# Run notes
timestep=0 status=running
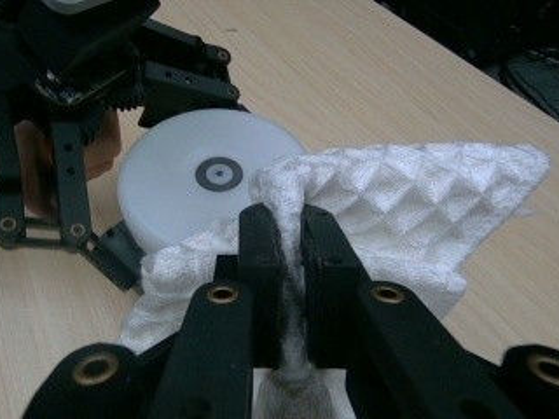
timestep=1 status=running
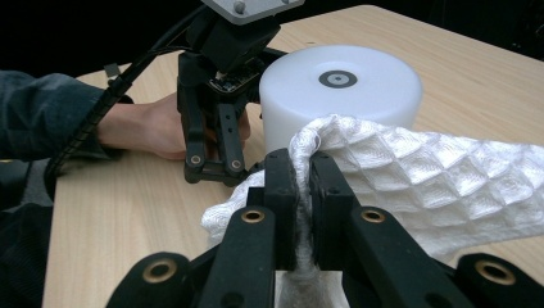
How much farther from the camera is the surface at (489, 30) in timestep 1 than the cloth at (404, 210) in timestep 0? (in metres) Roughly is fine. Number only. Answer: 1.29
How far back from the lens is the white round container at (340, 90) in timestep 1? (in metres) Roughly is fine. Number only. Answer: 0.14
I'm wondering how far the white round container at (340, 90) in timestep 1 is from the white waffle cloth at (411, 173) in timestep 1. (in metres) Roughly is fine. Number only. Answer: 0.06
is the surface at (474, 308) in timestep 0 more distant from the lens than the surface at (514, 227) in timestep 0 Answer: No
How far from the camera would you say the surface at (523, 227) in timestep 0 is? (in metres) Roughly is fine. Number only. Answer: 0.32
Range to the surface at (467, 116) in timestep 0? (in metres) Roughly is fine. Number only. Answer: 0.40
